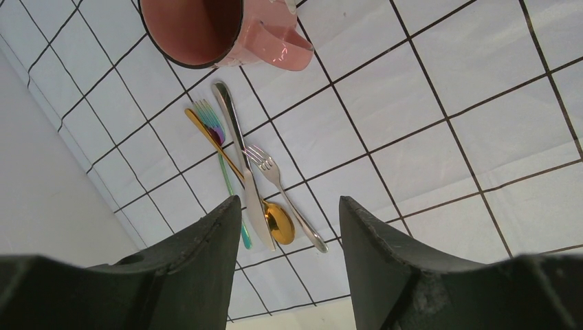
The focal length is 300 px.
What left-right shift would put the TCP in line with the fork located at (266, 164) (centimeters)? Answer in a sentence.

With respect to the gripper tips, the lateral displacement of the fork located at (266, 164) is 3.0 cm to the left.

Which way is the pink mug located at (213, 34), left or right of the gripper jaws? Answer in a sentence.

The pink mug located at (213, 34) is positioned to the gripper's left.

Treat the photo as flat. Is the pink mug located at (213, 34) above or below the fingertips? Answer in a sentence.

In the photo, the pink mug located at (213, 34) is above the fingertips.

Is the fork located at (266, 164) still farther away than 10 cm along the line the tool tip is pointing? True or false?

True

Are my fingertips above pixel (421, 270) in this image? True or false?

True.

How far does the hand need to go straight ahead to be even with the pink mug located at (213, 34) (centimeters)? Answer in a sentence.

Looking down the gripper's axis, the fingertips are behind the pink mug located at (213, 34) by 19.8 cm.

